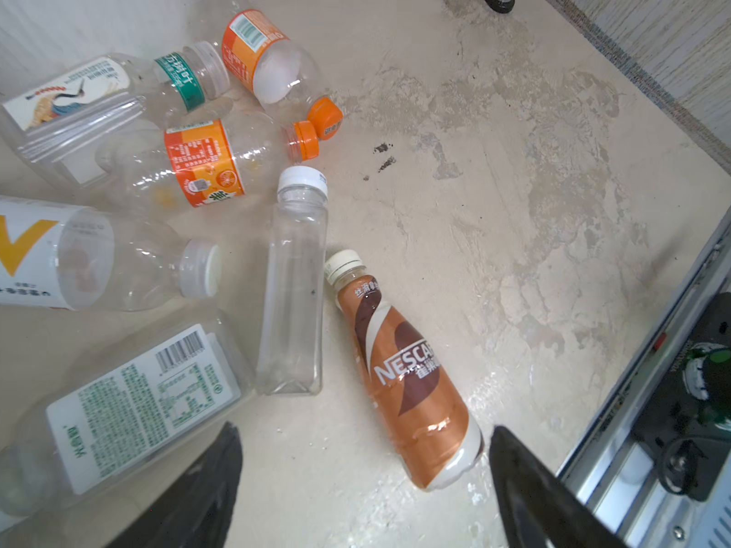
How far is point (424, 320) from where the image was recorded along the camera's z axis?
0.28 metres

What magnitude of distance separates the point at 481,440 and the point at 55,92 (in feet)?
1.21

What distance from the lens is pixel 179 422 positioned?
7.58 inches

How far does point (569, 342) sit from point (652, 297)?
0.12 metres

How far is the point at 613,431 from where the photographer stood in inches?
10.93

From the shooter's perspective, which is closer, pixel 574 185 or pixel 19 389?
pixel 19 389

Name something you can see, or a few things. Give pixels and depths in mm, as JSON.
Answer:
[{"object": "brown Nescafe bottle", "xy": [399, 375], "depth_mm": 203}]

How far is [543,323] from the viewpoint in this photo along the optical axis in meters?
0.29

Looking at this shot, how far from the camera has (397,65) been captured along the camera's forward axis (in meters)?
0.35

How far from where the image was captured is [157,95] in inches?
9.62

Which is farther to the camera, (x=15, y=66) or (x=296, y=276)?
(x=15, y=66)

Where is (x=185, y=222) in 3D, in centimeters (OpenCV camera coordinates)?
(-15.6, -4.2, 26.6)

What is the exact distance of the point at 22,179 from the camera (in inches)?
9.97

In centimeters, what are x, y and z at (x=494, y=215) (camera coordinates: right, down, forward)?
(13.3, -5.7, 31.5)

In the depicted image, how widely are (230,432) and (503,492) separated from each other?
0.08 metres

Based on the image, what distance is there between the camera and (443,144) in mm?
329

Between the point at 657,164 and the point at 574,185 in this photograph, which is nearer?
the point at 574,185

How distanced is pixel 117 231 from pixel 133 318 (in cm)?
7.3
